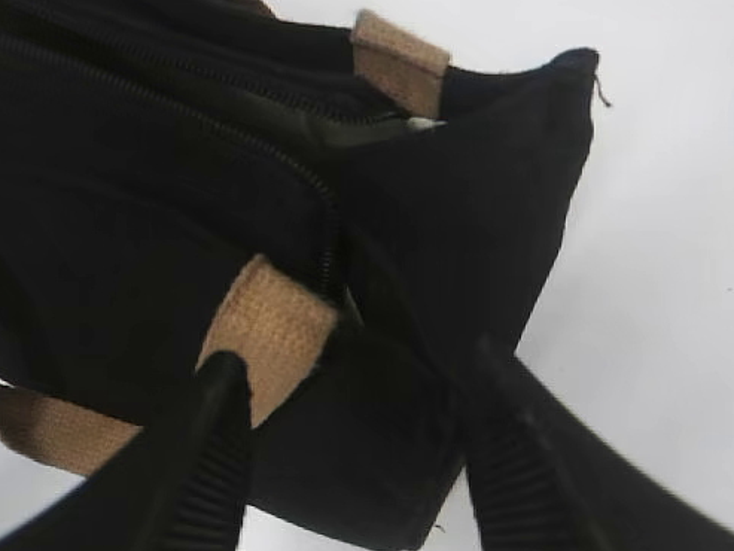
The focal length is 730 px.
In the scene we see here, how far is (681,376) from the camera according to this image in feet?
1.087

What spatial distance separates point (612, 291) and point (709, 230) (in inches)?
2.18

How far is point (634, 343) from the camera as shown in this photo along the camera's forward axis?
13.23 inches

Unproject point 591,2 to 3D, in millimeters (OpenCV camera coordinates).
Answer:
(116, -141, 376)

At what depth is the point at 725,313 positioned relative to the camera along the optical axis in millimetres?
337

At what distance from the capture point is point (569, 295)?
1.123ft

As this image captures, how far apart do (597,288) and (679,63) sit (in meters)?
0.125

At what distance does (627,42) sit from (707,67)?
1.62 inches

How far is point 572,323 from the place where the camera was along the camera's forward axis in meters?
0.339

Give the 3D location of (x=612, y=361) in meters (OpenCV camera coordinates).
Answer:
(0.112, 0.039, 0.334)

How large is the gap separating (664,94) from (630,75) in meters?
0.019

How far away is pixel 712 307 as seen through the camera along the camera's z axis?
13.31 inches

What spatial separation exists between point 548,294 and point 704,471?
0.100 meters

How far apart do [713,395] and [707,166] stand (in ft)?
0.359

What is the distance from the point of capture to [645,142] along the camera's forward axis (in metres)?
0.358

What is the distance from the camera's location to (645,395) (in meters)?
0.330

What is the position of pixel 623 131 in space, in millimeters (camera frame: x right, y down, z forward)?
(126, -71, 360)

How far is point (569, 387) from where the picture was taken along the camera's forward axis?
1.092 feet
